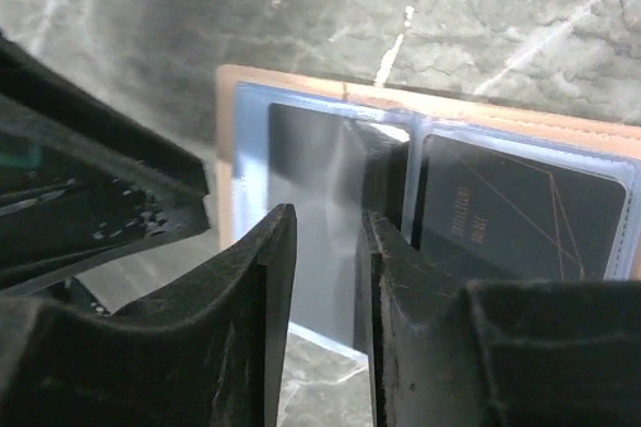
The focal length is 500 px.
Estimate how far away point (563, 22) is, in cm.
12.7
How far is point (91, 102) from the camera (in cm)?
15.8
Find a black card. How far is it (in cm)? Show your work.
Pixel: (498, 215)
Endpoints: (417, 198), (612, 246)
Size in pixels = √((612 − 417)² + (246 − 198)²) = 201 px
True size ≈ 5.4 cm
Distance from the camera = focal length × true size / size in pixels = 500 × 5.4 / 201 = 13.4 cm
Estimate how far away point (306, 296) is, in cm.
18.8
